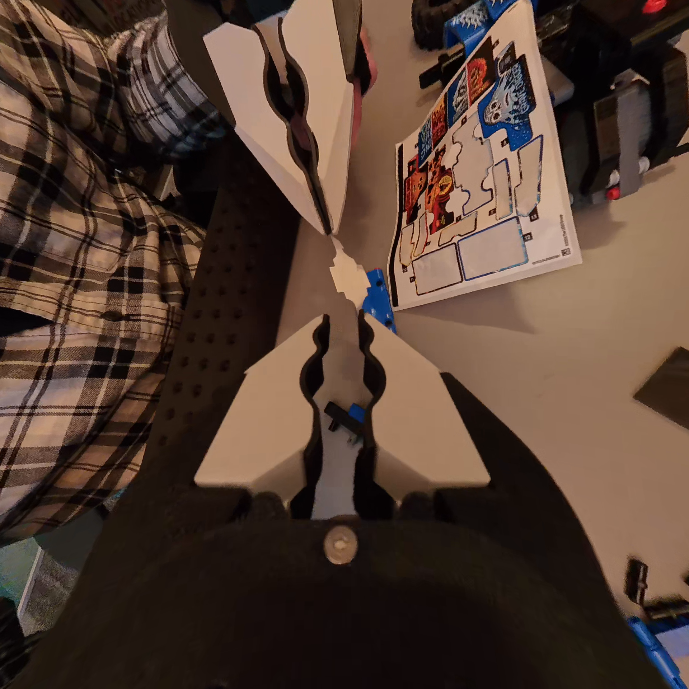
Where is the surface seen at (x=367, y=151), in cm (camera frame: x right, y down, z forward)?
(2.0, -17.0, 25.5)

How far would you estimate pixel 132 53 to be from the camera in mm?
296

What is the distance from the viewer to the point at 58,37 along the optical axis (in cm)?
26.4

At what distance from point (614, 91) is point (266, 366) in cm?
19.1

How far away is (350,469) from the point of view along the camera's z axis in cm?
18.7

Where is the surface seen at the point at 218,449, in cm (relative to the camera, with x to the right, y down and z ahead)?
(-3.0, 2.5, 6.9)

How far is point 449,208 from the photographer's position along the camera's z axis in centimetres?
17.9

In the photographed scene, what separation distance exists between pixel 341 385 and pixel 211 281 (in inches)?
6.00

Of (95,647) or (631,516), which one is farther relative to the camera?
(631,516)

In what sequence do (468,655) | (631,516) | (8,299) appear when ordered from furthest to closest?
(8,299)
(631,516)
(468,655)

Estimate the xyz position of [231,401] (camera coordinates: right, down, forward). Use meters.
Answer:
(-0.032, 0.016, 0.083)

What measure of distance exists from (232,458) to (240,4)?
0.650 ft

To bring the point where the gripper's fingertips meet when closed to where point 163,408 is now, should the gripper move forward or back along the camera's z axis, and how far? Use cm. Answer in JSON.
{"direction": "forward", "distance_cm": 8.4}

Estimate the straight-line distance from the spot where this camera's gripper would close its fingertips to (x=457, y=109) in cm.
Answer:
15.1

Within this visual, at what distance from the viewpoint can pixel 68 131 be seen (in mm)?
245

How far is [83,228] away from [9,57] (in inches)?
5.68

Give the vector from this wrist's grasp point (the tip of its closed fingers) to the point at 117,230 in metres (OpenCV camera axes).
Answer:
(-0.200, -0.085, 0.101)

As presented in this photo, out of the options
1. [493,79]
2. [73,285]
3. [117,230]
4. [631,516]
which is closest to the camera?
[631,516]

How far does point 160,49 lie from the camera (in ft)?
0.869

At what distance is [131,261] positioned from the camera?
24.5cm

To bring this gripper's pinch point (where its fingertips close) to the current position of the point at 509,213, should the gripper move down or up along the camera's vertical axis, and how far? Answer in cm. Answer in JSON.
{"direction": "up", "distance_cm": 5.2}

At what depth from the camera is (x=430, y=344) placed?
189 millimetres

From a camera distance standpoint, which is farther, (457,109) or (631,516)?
(457,109)

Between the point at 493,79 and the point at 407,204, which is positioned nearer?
the point at 493,79

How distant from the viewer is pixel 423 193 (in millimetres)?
201

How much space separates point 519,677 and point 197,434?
0.072 meters

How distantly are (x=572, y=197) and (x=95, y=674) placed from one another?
0.805 ft
